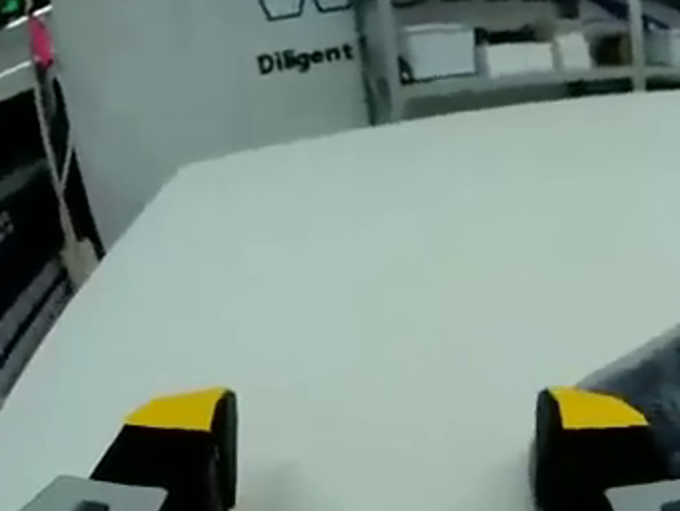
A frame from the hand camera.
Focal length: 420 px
The white bench at (393, 270) appears at a camera distance of 253 mm.
The z-distance from the camera to pixel (340, 208) is 364 mm.
The camera is separated from pixel (595, 50) by 2288 mm.
From the look of it, pixel (218, 44) is 2019 mm from the camera.
From the camera's viewpoint, the closer of pixel (567, 38) and pixel (262, 508) is pixel (262, 508).
